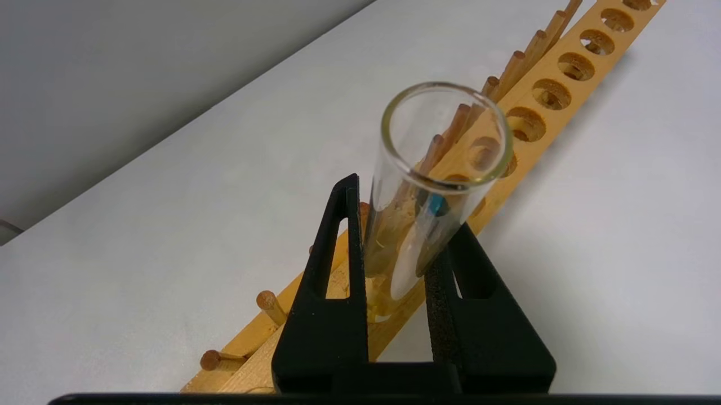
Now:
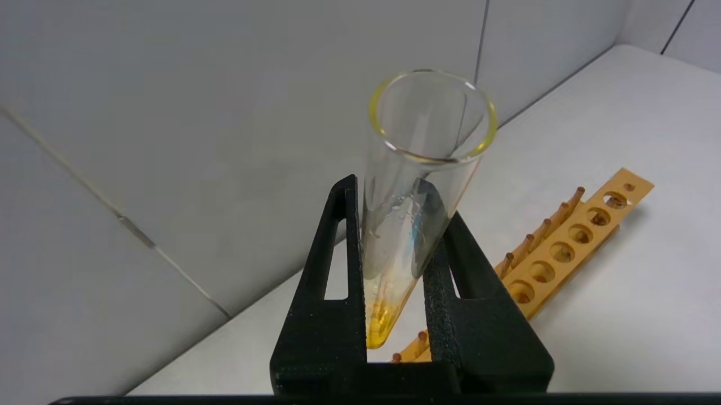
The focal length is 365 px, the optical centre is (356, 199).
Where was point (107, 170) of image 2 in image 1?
out of view
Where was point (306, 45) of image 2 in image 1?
out of view
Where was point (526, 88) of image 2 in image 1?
out of view
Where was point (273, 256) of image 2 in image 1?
[55, 122]
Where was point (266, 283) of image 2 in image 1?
[57, 178]
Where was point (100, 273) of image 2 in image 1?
out of view
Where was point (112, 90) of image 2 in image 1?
out of view
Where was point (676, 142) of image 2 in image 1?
out of view
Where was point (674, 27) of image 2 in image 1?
out of view
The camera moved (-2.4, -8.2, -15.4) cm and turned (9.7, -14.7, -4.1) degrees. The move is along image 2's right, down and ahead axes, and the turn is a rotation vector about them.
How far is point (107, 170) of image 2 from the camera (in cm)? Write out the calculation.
Match in image 1: out of view, so can't triangulate
Estimated depth ≈ 25.4 cm
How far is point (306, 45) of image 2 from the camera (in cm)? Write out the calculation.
Match in image 1: out of view, so can't triangulate
Estimated depth ≈ 29.3 cm
